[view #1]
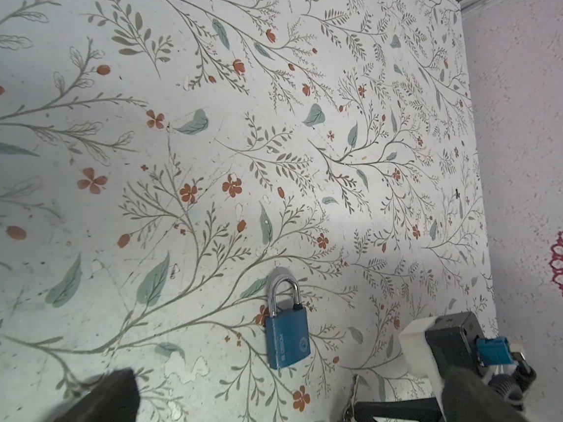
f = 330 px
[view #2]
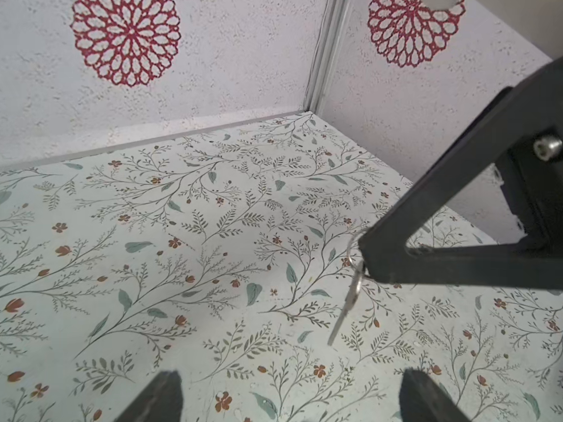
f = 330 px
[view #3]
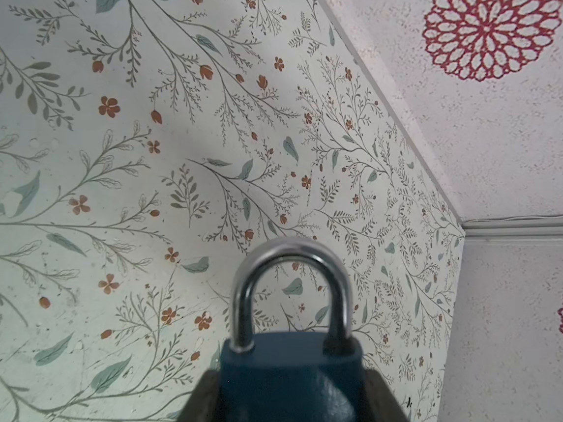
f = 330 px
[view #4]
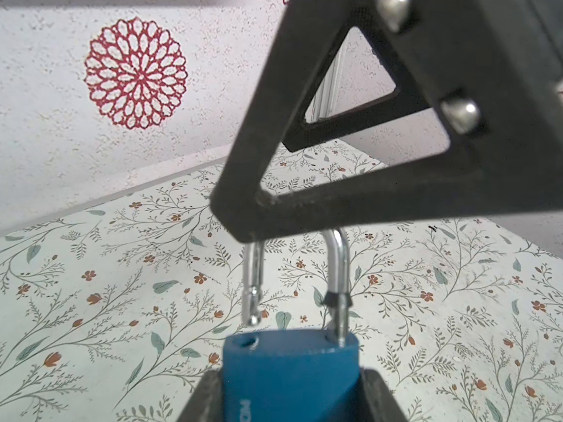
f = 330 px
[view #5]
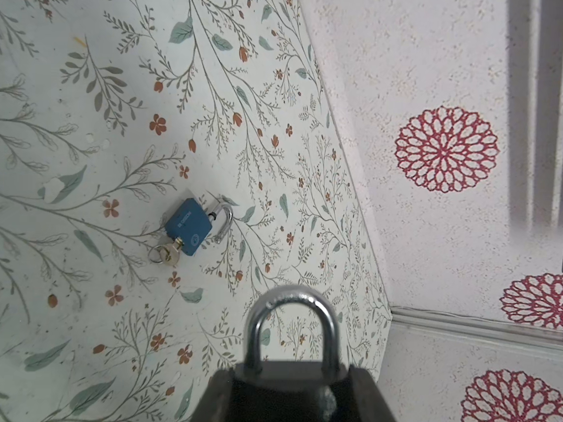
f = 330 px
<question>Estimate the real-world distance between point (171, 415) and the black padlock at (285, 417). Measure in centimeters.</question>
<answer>27.3</answer>
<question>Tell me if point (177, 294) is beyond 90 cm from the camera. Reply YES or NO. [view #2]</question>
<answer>NO</answer>
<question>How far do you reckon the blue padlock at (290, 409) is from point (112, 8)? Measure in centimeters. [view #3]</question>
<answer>32.6</answer>
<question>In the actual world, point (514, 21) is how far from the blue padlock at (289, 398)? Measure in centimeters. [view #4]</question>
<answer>8.8</answer>
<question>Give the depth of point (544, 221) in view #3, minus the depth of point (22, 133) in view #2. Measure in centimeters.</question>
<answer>17.5</answer>
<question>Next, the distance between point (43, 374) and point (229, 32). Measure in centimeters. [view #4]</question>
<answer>56.7</answer>
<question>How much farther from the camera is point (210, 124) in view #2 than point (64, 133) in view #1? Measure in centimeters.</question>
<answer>54.2</answer>
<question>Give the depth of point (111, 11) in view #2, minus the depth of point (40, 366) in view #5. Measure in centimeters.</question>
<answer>28.3</answer>
